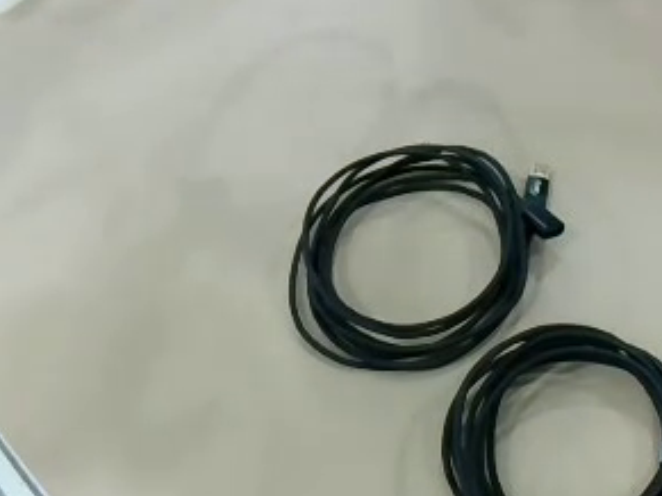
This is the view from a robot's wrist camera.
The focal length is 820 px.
Looking at the spot at x=153, y=412 and the spot at x=565, y=10, what sits nearer the lens is the spot at x=153, y=412.
Measured from the camera, the spot at x=367, y=44 is 64.7 cm away.
The estimated depth of the spot at x=30, y=422 from the camera is 54.8 cm.
Of the pair the spot at x=656, y=189 and the spot at x=283, y=133, the one farther out is the spot at x=283, y=133.
